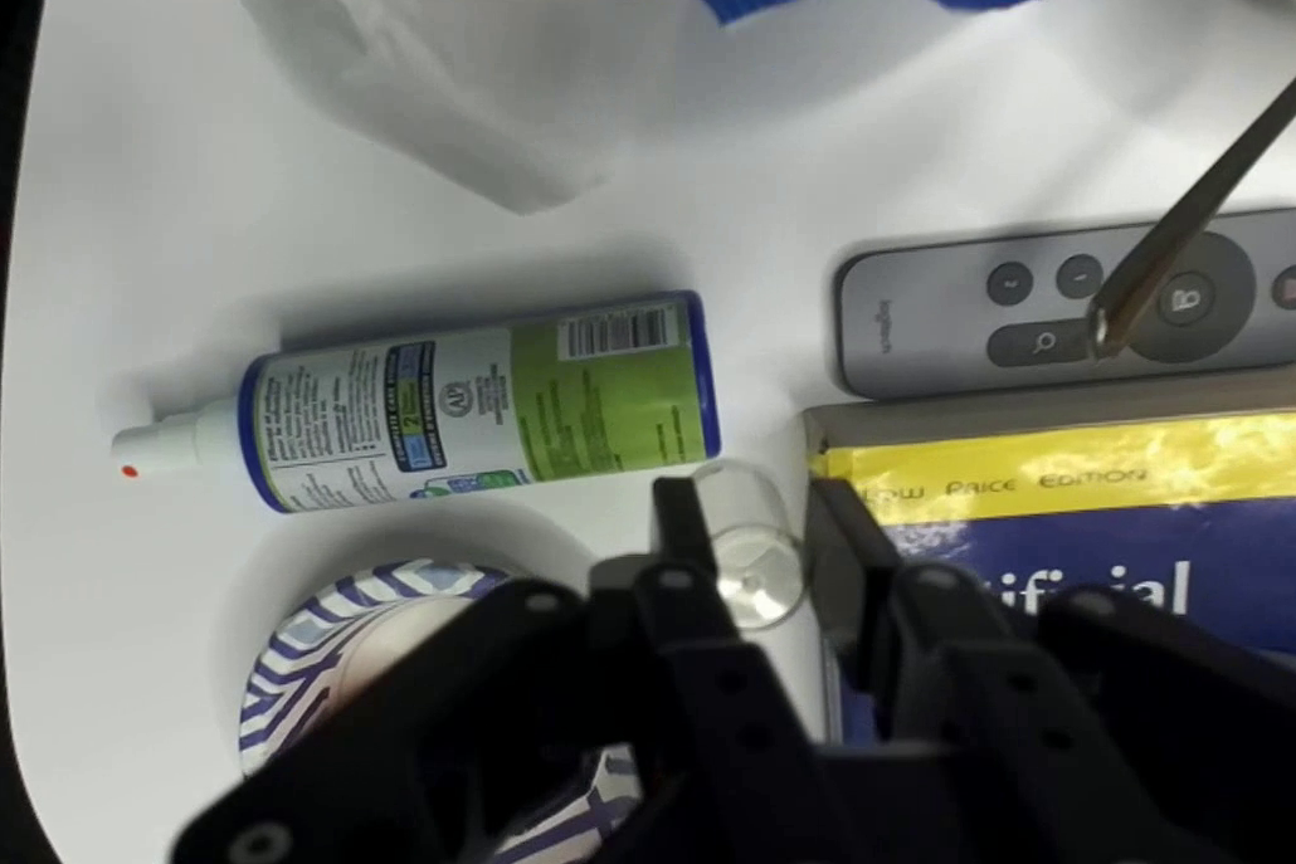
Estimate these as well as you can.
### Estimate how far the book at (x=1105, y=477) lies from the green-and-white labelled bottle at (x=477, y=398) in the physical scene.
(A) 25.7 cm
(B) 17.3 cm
B

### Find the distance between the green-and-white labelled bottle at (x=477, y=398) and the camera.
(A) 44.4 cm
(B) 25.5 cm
B

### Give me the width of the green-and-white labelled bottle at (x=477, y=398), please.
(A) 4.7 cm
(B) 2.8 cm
A

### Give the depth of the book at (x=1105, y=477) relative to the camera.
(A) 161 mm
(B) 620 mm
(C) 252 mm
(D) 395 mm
C

